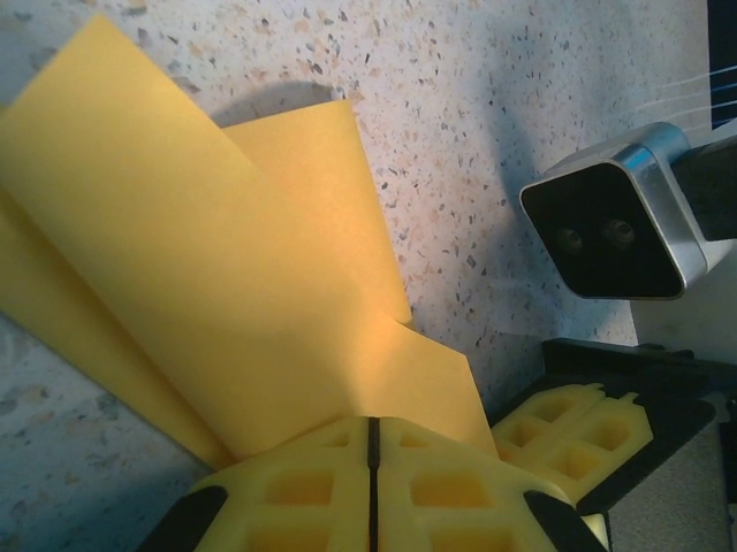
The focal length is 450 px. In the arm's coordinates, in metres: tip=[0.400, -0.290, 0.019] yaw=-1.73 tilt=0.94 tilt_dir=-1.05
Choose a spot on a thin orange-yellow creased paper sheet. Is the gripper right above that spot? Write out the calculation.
Thin orange-yellow creased paper sheet: at (203, 265)
Where the gripper would land: (346, 431)
Error right in the image ≈ -0.038 m
Error up in the image ≈ 0.034 m
Image right, in the arm's axes = (cos(yaw), sin(yaw)) = (cos(-1.73), sin(-1.73)) = (-0.159, -0.987)
Image up, in the arm's axes = (-sin(yaw), cos(yaw)) = (0.987, -0.159)
Move = error right × image right + error up × image up = -0.038 × (-0.159, -0.987) + 0.034 × (0.987, -0.159) = (0.040, 0.032) m
Goal = tip + move = (0.400, -0.290) + (0.040, 0.032) = (0.440, -0.258) m
Distance to move = √(0.040² + 0.032²) = 0.051 m
Lined up (within 0.02 m)? 0.051 ≥ 0.02, so no
